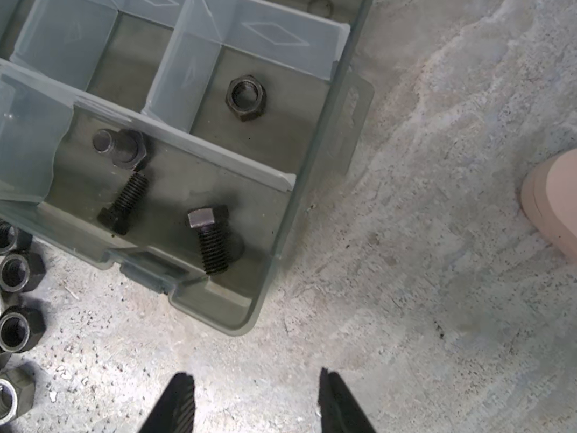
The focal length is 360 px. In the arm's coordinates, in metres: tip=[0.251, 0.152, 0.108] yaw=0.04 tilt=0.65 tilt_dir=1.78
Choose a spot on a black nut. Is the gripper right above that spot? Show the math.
Black nut: at (7, 240)
Where the gripper would land: (273, 319)
Offset right in the image ≈ -0.160 m
Offset up in the image ≈ 0.040 m
Image right, in the arm's axes = (cos(yaw), sin(yaw)) = (cos(0.04), sin(0.04)) = (0.999, 0.040)
Image up, in the arm's axes = (-sin(yaw), cos(yaw)) = (-0.040, 0.999)
Move = offset right * image right + offset up * image up = -0.160 * (0.999, 0.040) + 0.040 * (-0.040, 0.999) = (-0.161, 0.034) m
Target = tip + move = (0.251, 0.152) + (-0.161, 0.034) = (0.090, 0.186) m
Length of the move = sqrt((-0.161)^2 + 0.034^2) = 0.165 m
Lined up (within 0.02 m)? 0.165 >= 0.02, so no
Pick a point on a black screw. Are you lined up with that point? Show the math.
Black screw: at (115, 213)
Where the gripper would land: (273, 319)
Offset right in the image ≈ -0.085 m
Offset up in the image ≈ 0.053 m
Image right, in the arm's axes = (cos(yaw), sin(yaw)) = (cos(0.04), sin(0.04)) = (0.999, 0.040)
Image up, in the arm's axes = (-sin(yaw), cos(yaw)) = (-0.040, 0.999)
Move = offset right * image right + offset up * image up = -0.085 * (0.999, 0.040) + 0.053 * (-0.040, 0.999) = (-0.087, 0.050) m
Target = tip + move = (0.251, 0.152) + (-0.087, 0.050) = (0.164, 0.202) m
Length of the move = sqrt((-0.087)^2 + 0.050^2) = 0.100 m
Lined up (within 0.02 m)? 0.100 >= 0.02, so no
